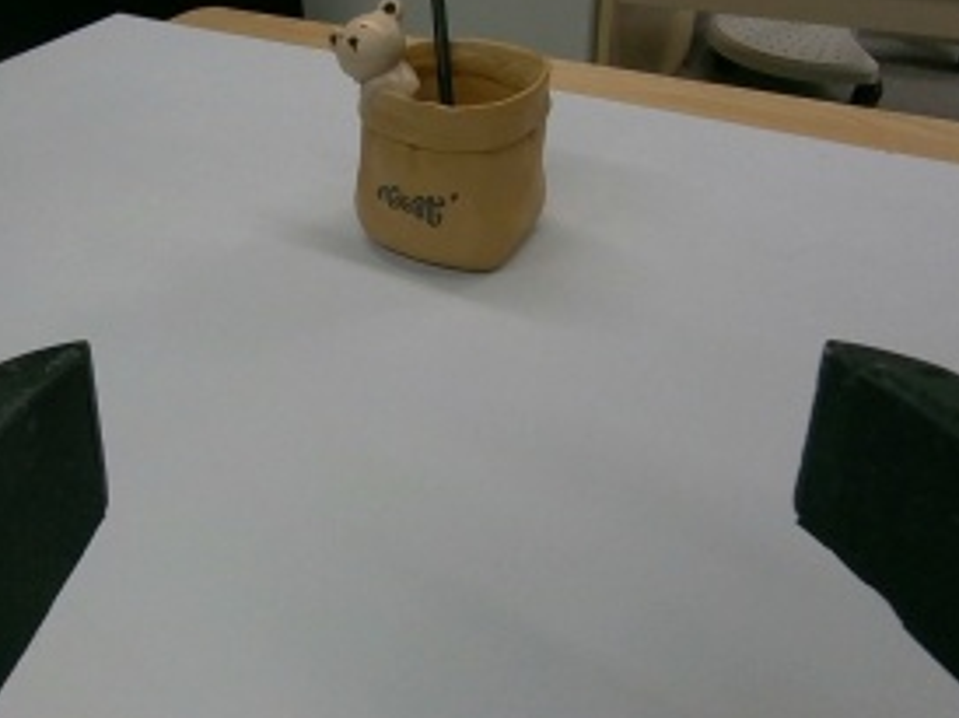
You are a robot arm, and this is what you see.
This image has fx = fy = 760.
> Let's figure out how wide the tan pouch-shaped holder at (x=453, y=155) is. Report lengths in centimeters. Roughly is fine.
7 centimeters
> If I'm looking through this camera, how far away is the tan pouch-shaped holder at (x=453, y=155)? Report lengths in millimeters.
294 millimeters
